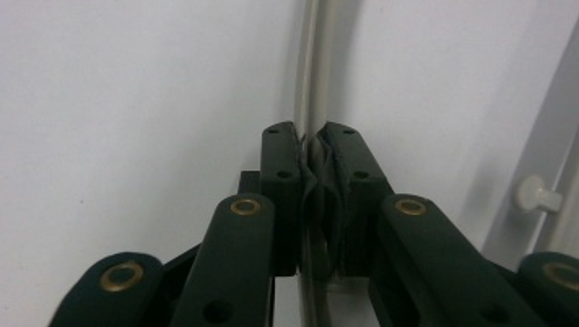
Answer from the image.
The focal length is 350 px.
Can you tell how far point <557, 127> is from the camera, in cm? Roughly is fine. ~11 centimetres
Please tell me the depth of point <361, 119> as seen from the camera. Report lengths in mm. ~114 millimetres
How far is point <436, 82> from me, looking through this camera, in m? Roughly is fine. ~0.11 metres
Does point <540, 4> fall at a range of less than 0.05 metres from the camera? no
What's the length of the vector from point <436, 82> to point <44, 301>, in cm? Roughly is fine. ~15 centimetres
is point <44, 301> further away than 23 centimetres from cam no
